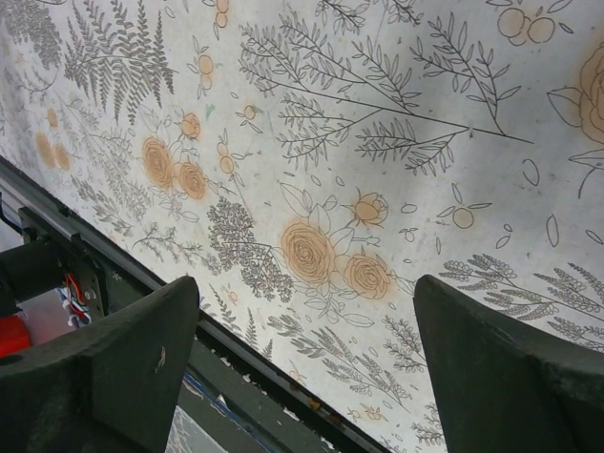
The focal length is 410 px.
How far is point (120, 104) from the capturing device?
32.2 cm

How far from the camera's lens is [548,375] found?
0.065 meters

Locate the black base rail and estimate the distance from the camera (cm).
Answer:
[215,351], 36.0 cm

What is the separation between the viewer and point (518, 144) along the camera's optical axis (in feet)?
0.512

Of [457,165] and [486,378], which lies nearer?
[486,378]

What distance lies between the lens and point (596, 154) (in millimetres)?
141

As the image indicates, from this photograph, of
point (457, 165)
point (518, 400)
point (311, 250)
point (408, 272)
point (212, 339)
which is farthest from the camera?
point (212, 339)

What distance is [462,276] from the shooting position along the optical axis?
189 millimetres

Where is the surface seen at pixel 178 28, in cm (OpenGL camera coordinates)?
(-7.5, 12.1, -25.3)

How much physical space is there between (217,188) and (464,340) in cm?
21.2

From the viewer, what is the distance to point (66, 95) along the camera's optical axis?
373 mm

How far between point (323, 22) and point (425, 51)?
0.171 feet

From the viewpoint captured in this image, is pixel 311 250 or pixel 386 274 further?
pixel 311 250

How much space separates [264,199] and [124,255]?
0.750ft

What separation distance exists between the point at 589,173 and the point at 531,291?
0.054 meters

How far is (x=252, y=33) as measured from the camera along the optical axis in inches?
8.62

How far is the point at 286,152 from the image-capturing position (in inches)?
9.08

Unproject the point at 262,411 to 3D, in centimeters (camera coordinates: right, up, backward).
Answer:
(-3.2, -15.4, -34.1)
